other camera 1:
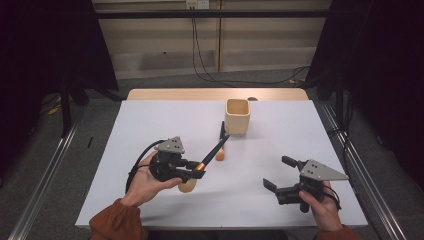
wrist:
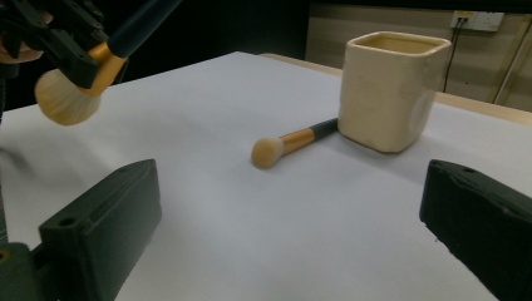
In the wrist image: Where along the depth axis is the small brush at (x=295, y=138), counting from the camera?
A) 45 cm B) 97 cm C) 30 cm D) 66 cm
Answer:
C)
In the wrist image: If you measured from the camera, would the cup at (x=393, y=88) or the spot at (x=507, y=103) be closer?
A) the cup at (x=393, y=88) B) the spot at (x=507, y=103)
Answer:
A)
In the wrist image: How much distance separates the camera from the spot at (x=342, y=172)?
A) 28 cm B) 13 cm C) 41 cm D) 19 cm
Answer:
A)
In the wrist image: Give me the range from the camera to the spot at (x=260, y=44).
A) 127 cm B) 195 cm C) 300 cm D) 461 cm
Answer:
A)
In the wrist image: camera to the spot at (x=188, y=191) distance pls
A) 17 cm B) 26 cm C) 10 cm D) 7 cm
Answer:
B)
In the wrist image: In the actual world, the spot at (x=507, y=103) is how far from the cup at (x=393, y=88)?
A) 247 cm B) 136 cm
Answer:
B)
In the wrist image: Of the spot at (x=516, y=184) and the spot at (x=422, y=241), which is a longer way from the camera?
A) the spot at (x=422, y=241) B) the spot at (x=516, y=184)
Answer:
B)
